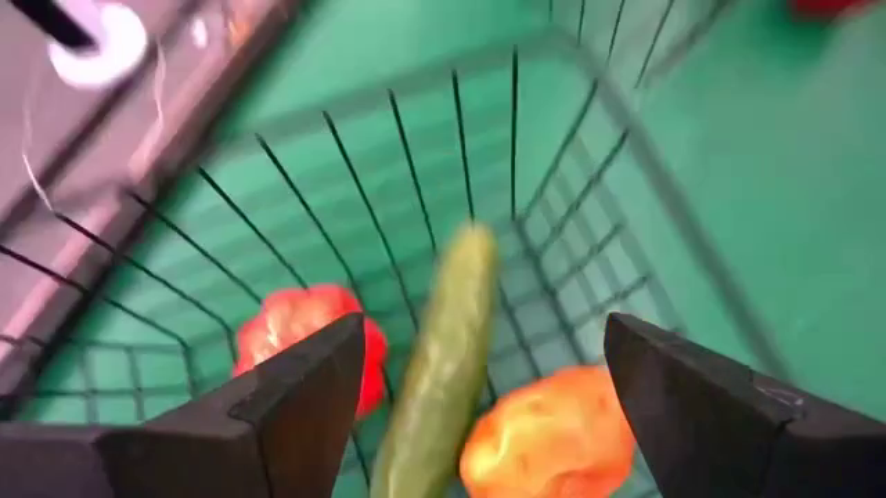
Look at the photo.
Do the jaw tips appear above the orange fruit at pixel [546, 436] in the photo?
Yep.
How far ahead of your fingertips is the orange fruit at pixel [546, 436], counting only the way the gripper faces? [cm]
Close to 6.6 cm.
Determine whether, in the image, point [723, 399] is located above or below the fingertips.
Point [723, 399] appears below the fingertips in the image.
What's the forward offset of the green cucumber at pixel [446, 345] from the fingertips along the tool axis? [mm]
104 mm.
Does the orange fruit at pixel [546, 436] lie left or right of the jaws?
Should be right.
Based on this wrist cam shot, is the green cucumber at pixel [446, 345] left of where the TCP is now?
yep
